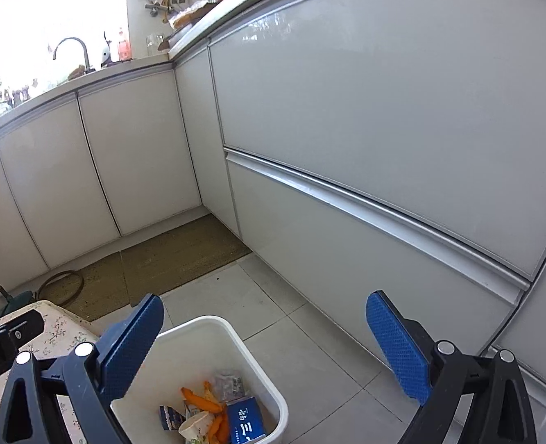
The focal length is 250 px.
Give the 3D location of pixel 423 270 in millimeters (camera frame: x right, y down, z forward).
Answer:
(197, 62, 284)

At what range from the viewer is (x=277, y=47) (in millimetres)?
350

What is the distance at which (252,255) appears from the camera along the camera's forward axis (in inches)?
36.08

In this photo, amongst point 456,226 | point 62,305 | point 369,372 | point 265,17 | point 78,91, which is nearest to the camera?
point 456,226

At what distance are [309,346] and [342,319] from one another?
0.142m

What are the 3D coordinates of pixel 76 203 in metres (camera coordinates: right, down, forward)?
(-0.779, -0.077, 0.783)

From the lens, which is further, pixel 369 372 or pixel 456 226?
pixel 369 372

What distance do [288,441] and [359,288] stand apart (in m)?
0.355

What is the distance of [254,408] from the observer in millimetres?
339

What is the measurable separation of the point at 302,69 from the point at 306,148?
0.426ft

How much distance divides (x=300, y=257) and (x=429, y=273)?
0.310 meters

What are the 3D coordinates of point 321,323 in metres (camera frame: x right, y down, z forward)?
(0.131, 0.270, 0.632)

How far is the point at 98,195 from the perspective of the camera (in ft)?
2.726

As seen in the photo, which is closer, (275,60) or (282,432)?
(282,432)

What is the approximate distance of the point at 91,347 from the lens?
5.8 centimetres

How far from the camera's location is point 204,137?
78.8 centimetres

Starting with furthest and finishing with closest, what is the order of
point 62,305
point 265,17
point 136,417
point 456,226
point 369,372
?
point 62,305, point 369,372, point 265,17, point 136,417, point 456,226

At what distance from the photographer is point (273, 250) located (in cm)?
66.4

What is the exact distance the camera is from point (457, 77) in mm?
165

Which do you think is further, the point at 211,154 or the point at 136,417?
the point at 211,154

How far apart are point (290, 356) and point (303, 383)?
3.29 inches

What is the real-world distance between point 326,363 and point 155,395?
38.7 centimetres

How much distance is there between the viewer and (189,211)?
3.694ft
